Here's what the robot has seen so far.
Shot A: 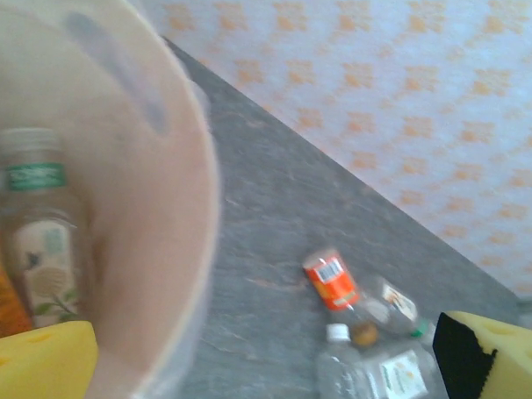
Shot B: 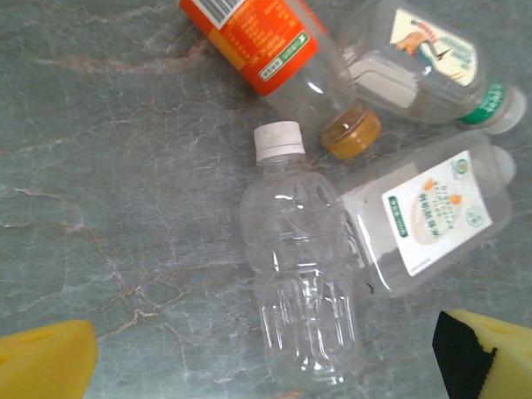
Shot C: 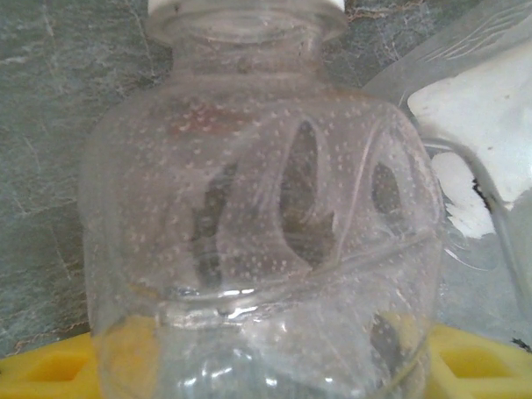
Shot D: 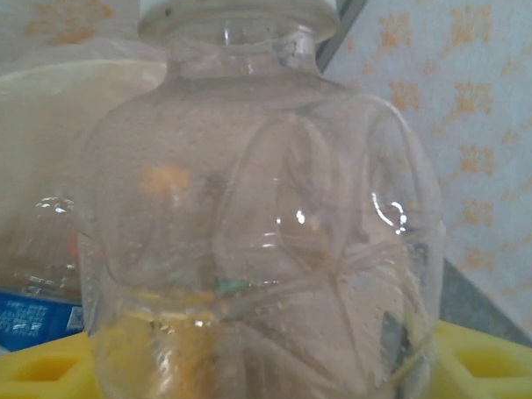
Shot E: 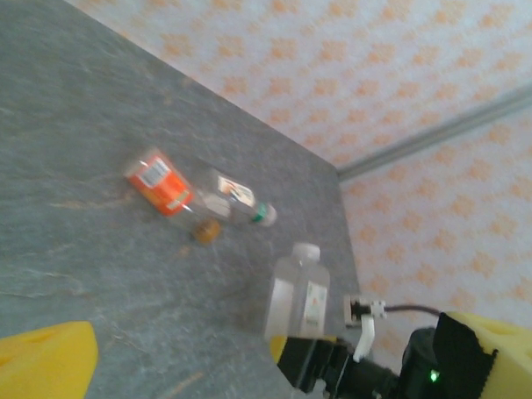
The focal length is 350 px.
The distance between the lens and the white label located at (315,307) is 465 millimeters.
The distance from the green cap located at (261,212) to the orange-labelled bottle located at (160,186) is 207 millimeters.
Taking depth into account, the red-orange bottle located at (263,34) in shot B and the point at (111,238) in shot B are 154 millimeters apart.
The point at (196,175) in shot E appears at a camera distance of 575 millimeters.
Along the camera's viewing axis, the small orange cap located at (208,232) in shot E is 498 millimeters out.
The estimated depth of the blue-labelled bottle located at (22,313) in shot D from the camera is 186 millimeters.
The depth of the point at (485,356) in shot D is 70 millimeters.
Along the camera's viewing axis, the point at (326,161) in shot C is 74 millimeters out.
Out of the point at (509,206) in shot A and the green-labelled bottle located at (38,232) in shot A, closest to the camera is the green-labelled bottle located at (38,232) in shot A.
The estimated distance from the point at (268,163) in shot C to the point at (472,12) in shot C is 88 millimeters.
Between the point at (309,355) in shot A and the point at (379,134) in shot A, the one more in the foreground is the point at (309,355) in shot A.
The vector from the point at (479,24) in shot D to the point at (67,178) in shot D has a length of 488 millimeters.
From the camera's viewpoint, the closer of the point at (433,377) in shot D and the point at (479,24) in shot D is the point at (433,377) in shot D.
